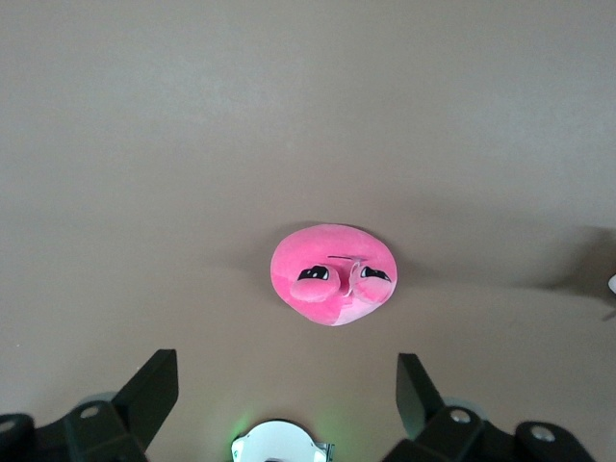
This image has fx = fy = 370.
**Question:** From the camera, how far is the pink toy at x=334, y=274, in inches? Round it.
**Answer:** 18

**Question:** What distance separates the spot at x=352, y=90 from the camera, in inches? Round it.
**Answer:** 22

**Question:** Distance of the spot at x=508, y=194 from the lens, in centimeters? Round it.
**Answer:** 59

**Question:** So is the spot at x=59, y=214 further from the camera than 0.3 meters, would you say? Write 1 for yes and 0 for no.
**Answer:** 1

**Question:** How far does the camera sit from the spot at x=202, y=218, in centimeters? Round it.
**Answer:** 63

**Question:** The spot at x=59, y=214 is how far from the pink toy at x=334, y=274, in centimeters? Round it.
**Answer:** 51

